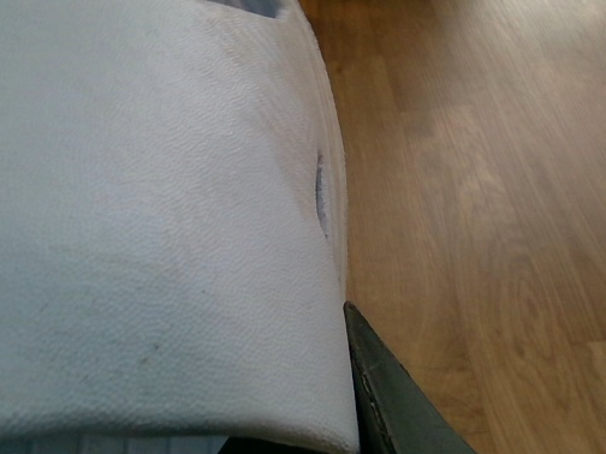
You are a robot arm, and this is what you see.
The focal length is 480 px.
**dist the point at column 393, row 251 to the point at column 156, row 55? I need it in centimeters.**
51.8 centimeters

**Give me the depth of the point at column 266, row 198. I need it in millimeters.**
67 millimeters

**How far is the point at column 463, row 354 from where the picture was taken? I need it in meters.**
0.498 meters

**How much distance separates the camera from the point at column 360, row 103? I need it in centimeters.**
69.3 centimeters

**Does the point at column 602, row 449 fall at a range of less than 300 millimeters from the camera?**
nope

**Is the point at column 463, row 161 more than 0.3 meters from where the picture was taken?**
yep

